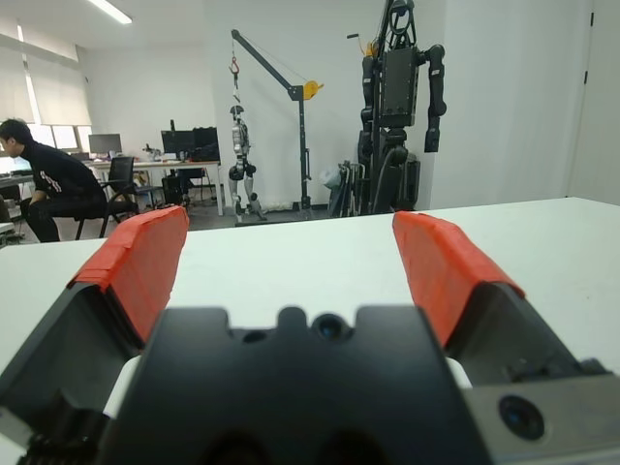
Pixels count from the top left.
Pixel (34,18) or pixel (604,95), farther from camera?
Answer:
Pixel (34,18).
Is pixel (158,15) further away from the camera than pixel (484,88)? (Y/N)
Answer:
Y.
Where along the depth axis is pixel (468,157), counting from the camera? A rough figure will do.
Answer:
2.5 meters.
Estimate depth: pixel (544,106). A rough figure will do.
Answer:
2.3 meters.
